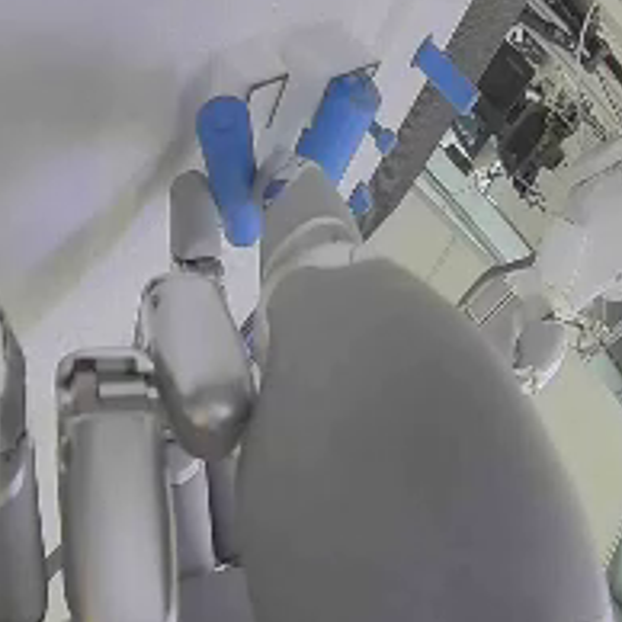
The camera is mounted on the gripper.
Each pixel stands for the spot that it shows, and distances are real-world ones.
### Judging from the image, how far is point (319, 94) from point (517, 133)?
1803 mm.

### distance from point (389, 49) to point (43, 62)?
185 mm.

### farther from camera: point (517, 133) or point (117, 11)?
Point (517, 133).

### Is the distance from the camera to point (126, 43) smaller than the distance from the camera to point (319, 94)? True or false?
True.

